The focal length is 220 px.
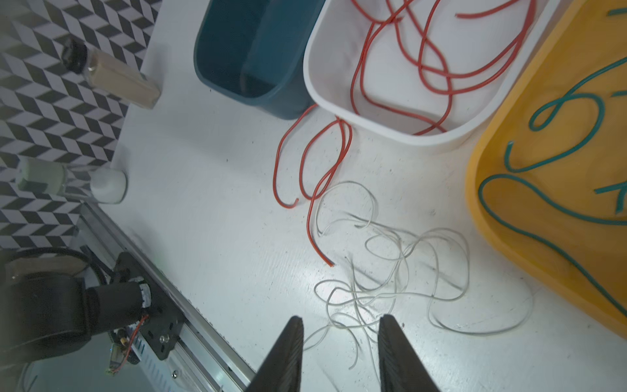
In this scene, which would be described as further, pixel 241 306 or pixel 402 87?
pixel 241 306

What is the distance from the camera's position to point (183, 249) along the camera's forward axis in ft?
1.156

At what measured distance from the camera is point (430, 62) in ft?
0.740

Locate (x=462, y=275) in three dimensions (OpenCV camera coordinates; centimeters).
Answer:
(11.0, 5.8, 18.6)

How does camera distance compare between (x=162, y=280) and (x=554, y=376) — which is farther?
(x=162, y=280)

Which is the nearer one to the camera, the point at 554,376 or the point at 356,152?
the point at 554,376

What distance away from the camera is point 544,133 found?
0.580 ft

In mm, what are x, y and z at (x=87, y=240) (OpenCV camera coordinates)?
(-517, 75, 462)

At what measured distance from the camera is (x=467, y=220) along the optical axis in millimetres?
190

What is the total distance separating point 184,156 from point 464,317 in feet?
1.496

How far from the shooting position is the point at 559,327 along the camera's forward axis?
0.515 feet

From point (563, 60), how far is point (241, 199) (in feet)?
1.179

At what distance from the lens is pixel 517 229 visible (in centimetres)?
17.2

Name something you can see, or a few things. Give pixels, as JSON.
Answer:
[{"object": "white cable", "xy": [400, 271]}]

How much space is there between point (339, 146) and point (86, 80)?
43.1 cm

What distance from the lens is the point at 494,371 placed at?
167 millimetres

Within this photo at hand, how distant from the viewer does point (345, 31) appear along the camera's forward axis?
0.768 feet

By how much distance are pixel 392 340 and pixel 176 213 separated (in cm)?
41.8
